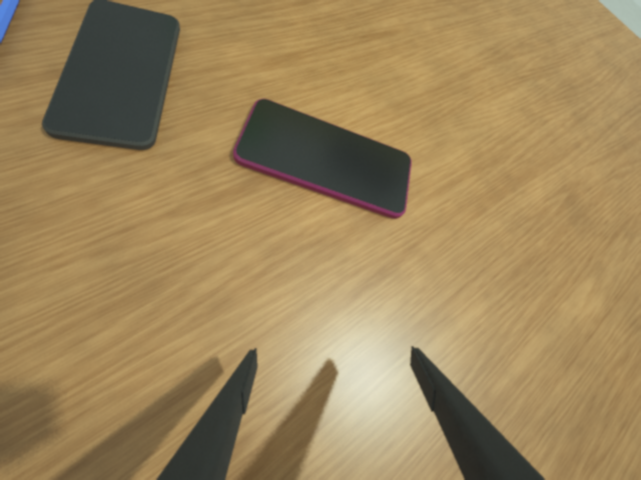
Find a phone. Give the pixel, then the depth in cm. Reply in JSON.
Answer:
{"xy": [325, 158], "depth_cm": 27.1}

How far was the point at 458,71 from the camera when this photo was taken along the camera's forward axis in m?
0.39

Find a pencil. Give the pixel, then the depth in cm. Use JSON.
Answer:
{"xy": [6, 15], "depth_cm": 24.8}

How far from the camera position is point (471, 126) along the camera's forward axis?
0.35 metres

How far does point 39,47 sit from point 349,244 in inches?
11.01

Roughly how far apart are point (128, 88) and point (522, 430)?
37.8 centimetres

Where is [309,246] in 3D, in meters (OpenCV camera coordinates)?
(-0.008, 0.005, 0.245)

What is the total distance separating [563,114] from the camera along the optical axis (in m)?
0.41

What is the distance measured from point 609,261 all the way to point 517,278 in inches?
4.75

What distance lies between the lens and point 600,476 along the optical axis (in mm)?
233

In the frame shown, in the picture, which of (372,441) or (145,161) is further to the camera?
(145,161)

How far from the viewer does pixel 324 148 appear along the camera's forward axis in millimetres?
275

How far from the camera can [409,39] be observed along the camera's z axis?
0.39m

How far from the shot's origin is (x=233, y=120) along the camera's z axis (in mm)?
273

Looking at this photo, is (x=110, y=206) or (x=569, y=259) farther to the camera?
(x=569, y=259)

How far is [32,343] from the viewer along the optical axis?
0.18 metres

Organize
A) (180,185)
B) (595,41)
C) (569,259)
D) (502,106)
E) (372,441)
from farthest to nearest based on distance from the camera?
(595,41) > (502,106) > (569,259) > (180,185) > (372,441)

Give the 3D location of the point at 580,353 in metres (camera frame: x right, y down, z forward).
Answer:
(0.213, 0.093, 0.271)

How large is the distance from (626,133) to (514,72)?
0.558ft
